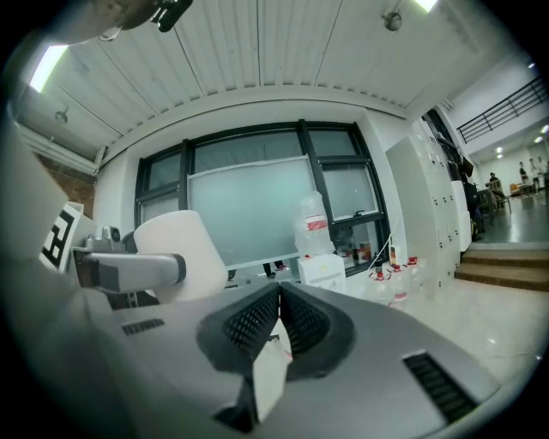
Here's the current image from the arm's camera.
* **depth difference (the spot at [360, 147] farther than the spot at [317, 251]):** 0.73 m
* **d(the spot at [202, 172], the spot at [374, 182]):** 2.28 m
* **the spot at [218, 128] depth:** 1.42 m
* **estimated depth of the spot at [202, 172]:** 1.46 m
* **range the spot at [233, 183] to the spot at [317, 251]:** 1.20 m
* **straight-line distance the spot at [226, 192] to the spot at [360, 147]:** 2.00 m
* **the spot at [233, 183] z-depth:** 1.47 m
